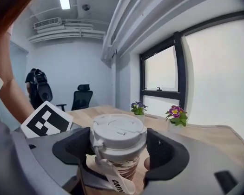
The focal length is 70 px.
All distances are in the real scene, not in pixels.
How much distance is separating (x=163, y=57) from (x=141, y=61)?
1.824 ft

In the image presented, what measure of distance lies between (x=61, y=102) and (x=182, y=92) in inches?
115.87

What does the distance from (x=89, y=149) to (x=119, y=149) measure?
0.04 meters

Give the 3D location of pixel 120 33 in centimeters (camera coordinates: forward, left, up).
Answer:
(99.8, 0.8, 115.4)

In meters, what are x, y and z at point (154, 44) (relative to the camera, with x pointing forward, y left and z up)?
(1.034, -0.598, 0.958)

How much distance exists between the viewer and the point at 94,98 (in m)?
2.28

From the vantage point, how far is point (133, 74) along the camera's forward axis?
1.47 metres

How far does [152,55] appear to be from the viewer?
1.19 metres

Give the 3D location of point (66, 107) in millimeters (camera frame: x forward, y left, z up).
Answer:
(1901, 1815, -344)

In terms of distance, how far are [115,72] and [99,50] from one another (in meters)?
1.13

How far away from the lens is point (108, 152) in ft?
0.20

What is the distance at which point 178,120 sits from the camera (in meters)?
0.29

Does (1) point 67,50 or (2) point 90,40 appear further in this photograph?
(2) point 90,40

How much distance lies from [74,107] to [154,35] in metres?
2.14

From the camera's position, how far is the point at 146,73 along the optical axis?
145.3 centimetres

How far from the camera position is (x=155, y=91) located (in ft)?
4.08

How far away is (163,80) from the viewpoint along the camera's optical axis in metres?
1.09

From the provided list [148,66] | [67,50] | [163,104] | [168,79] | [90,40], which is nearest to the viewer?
[168,79]

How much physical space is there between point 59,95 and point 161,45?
2912 millimetres

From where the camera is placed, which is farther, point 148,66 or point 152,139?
point 148,66

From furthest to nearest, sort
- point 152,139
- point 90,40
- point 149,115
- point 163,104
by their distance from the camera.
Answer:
point 90,40 > point 163,104 > point 149,115 > point 152,139

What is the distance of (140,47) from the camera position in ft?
3.88

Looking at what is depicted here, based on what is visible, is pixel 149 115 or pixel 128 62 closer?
pixel 149 115
